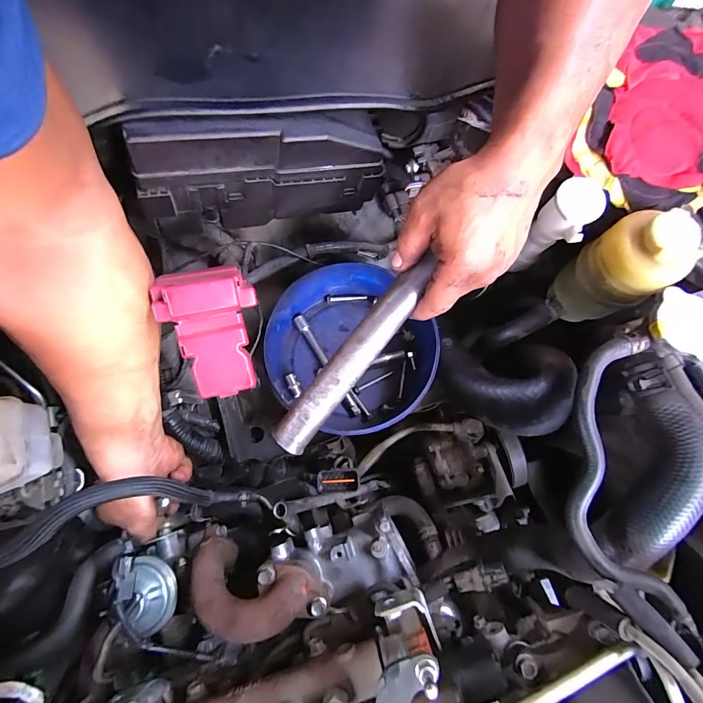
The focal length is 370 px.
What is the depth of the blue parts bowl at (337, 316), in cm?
46.1
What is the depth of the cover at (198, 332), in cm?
31.4
